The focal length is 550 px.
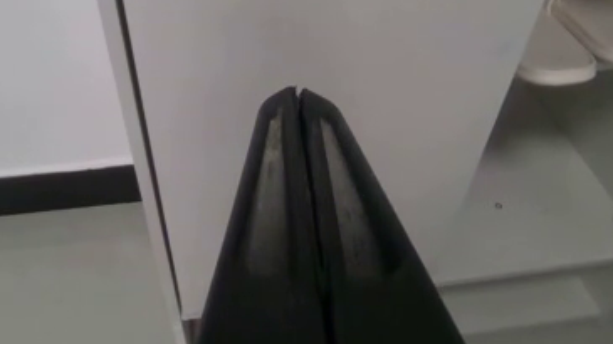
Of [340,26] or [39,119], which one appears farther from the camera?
[39,119]

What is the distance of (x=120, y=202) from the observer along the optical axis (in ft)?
2.690

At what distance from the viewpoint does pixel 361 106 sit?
0.374 metres

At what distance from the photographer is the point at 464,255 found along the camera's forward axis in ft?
2.113

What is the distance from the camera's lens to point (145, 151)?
342 millimetres

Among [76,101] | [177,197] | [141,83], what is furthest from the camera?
[76,101]

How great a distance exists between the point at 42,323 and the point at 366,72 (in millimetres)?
576

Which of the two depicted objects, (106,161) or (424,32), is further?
(106,161)

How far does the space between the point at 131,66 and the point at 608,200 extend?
625 millimetres

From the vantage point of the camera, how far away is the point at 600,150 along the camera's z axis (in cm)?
71.6

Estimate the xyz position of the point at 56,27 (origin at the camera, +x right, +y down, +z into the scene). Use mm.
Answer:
(-291, -168, 604)

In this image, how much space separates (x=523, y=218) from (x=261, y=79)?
0.462 meters

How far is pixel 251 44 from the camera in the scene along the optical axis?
0.311m

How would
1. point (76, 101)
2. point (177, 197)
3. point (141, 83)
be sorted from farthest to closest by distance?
point (76, 101)
point (177, 197)
point (141, 83)

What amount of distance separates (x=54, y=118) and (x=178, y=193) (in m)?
0.403

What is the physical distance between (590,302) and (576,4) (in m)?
0.414

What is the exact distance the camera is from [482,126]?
42.5cm

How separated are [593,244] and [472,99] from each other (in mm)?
365

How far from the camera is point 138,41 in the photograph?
0.943ft

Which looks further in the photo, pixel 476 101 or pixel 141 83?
pixel 476 101

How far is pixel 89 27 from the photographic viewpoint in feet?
2.010

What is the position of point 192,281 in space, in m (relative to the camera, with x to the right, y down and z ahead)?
(-0.100, 0.094, 0.477)

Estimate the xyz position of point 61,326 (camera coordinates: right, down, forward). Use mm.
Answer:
(-318, 200, 700)
